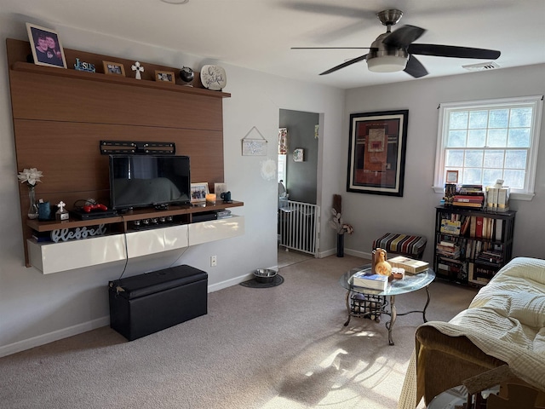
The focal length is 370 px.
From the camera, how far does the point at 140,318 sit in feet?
9.64

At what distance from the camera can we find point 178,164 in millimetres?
3307

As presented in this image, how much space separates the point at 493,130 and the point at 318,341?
10.2ft

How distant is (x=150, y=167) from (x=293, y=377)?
2.00m

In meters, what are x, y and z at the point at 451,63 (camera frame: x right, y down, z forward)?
(1.80, -1.42, 3.68)

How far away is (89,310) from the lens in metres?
3.09

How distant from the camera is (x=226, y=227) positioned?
359 cm

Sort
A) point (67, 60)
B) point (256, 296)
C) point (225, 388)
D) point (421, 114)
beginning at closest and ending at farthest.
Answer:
point (225, 388) < point (67, 60) < point (256, 296) < point (421, 114)

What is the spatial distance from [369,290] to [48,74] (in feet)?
9.43

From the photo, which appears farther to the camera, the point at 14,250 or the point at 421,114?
the point at 421,114

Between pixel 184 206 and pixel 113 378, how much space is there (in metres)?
1.46

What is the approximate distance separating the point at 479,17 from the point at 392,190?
2.67 meters

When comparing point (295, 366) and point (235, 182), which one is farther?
point (235, 182)

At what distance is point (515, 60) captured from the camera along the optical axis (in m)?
3.56

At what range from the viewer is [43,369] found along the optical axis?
2.54 meters

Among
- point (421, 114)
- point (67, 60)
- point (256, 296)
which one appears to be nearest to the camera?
point (67, 60)

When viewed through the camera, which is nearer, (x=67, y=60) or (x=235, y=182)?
(x=67, y=60)

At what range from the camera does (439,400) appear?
1417mm

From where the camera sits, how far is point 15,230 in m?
2.69

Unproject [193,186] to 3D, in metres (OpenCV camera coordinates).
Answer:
(-0.77, -0.18, 3.59)

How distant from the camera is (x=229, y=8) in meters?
2.37

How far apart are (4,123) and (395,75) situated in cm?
385

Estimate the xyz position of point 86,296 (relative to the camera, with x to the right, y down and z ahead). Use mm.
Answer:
(-1554, 765, 3062)
